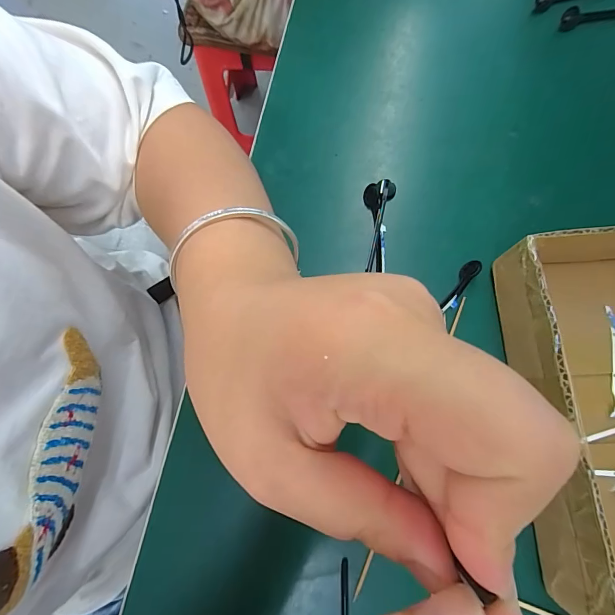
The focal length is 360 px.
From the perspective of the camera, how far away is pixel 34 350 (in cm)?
20.0

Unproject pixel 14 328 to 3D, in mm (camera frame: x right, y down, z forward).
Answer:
(-144, 10, 187)

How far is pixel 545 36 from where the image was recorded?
12.05 inches

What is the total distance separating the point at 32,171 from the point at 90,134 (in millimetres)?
35

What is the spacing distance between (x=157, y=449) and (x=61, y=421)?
0.393 ft

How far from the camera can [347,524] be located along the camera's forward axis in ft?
0.299

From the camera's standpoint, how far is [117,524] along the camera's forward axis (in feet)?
0.974

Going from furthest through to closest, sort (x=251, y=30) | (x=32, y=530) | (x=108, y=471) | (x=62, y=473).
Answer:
(x=251, y=30), (x=108, y=471), (x=62, y=473), (x=32, y=530)

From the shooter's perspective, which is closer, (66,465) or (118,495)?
(66,465)

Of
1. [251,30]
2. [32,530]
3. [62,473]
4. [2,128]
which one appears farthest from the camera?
[251,30]

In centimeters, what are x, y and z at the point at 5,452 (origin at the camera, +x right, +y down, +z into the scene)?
(-15.4, 7.4, 19.6)

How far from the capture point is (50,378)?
214 mm

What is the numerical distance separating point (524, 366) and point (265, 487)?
6.83 inches

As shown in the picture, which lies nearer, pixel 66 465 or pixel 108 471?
pixel 66 465

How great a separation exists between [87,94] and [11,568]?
0.251 meters

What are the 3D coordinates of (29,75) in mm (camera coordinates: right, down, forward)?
(-130, -109, 176)

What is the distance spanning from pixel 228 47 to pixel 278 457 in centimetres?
83.4

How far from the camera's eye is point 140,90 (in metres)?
0.221

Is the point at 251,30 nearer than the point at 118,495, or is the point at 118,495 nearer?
the point at 118,495

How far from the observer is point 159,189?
0.227 meters

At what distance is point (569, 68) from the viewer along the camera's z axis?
31.8 centimetres

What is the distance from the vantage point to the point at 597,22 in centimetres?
28.2
